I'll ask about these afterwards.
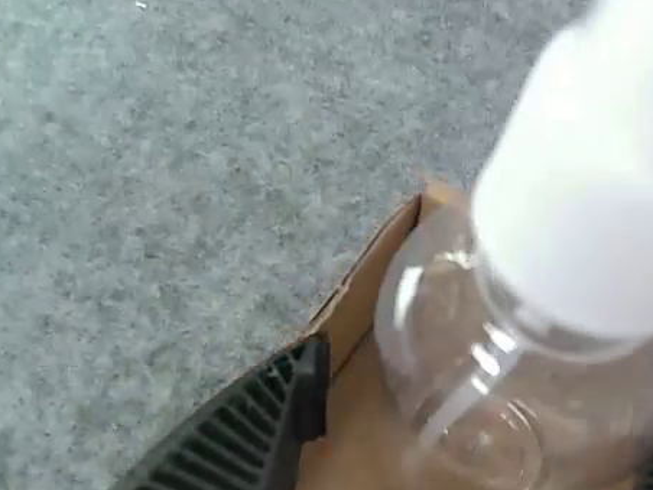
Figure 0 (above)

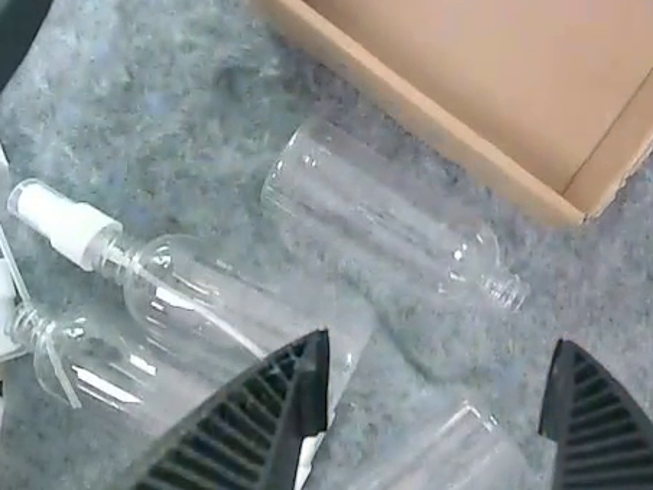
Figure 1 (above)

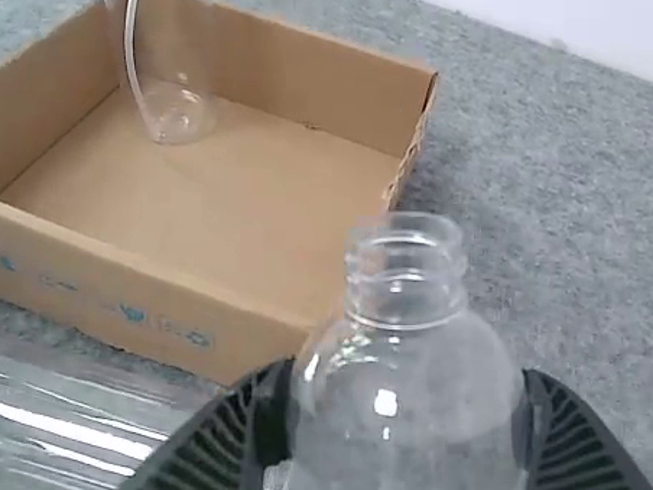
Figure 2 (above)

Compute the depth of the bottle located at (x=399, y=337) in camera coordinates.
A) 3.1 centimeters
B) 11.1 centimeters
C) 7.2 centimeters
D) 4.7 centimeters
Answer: B)
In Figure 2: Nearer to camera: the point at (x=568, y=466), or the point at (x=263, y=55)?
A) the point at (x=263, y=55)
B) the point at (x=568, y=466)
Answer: B)
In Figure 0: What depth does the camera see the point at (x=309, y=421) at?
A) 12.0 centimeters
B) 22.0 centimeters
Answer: A)
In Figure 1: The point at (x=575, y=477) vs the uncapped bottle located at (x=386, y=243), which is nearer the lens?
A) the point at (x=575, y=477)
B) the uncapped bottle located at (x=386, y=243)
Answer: A)
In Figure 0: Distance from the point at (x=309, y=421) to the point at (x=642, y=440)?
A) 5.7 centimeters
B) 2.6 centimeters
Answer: A)
